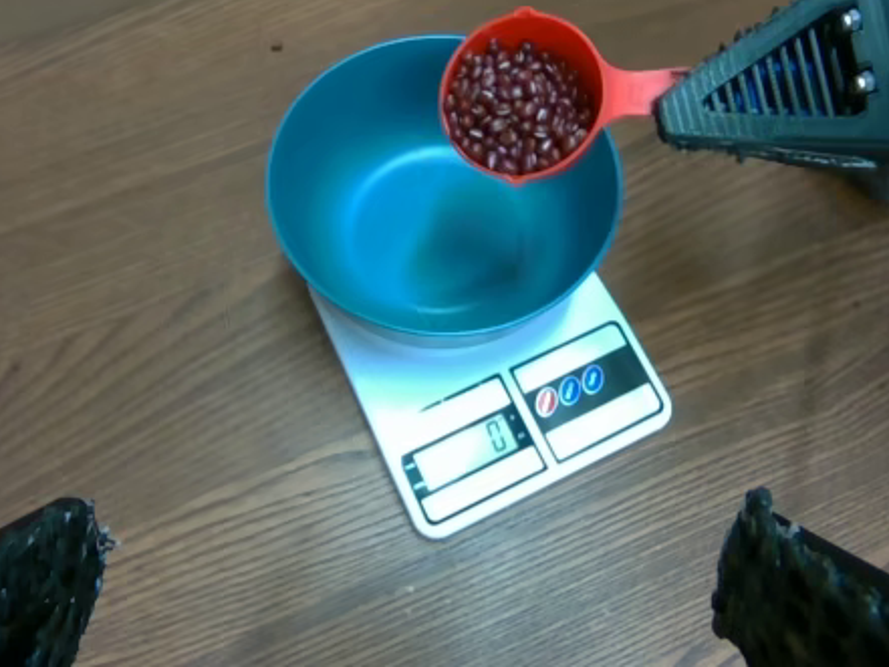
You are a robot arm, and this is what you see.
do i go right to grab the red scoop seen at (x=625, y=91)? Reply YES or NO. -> YES
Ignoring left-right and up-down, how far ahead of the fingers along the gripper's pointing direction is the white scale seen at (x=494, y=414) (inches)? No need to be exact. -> Something like 8 inches.
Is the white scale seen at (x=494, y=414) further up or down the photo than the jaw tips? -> In the photo, the white scale seen at (x=494, y=414) appears further up.
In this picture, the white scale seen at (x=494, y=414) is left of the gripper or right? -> From what I can see, right.
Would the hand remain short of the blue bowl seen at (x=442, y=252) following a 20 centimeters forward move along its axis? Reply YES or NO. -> YES
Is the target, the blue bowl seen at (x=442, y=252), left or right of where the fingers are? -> Right, no doubt.
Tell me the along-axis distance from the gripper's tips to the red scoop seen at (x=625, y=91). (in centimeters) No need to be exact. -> 18 centimeters ahead.
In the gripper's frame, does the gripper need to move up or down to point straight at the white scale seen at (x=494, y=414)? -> Go down.
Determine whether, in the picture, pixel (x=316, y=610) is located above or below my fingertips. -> In the picture, pixel (x=316, y=610) is below the fingertips.
